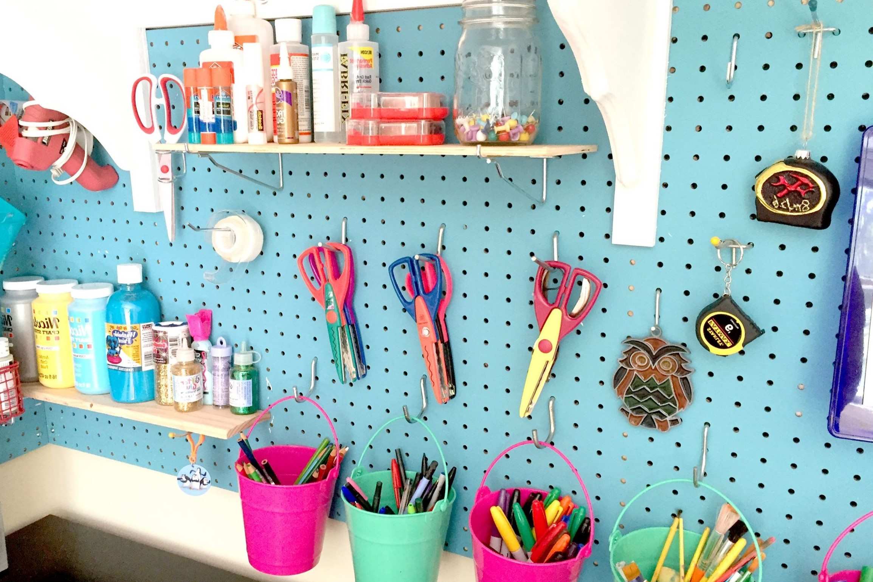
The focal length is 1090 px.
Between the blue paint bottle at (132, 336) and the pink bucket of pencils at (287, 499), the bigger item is the pink bucket of pencils.
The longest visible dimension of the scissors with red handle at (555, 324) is 0.153 meters.
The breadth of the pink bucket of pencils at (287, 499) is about 0.098 meters.
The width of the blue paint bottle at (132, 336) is 0.056 meters.
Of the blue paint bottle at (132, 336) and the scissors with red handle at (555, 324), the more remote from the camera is the blue paint bottle.
